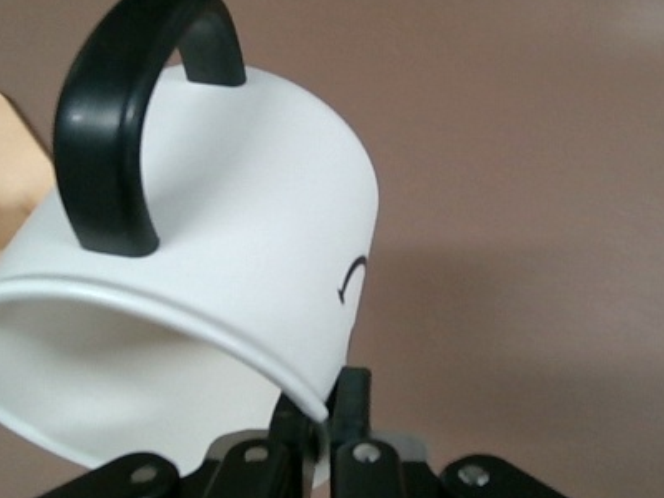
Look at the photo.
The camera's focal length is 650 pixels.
From the lens, the mug is about 12 cm away.
